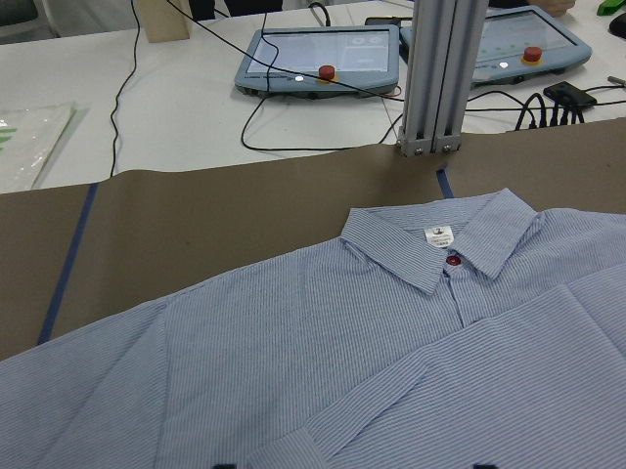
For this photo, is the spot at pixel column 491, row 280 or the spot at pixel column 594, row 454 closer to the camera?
Should be the spot at pixel column 594, row 454.

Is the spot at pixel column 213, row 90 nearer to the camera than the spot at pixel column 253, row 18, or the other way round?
The spot at pixel column 213, row 90 is nearer.

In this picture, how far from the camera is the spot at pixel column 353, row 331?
The spot at pixel column 353, row 331 sits about 15.0 inches away.

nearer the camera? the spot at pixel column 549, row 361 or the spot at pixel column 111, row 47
The spot at pixel column 549, row 361 is nearer the lens.

